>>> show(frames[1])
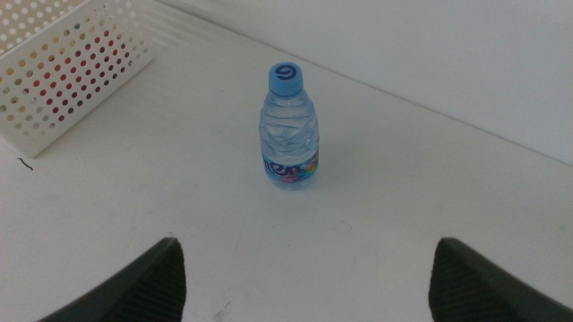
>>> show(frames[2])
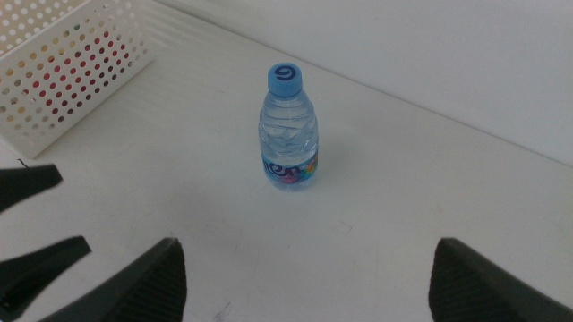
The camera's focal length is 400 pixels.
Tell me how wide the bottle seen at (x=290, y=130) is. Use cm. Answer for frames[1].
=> 6.0 cm
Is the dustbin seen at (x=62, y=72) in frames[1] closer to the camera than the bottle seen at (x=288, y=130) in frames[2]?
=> No
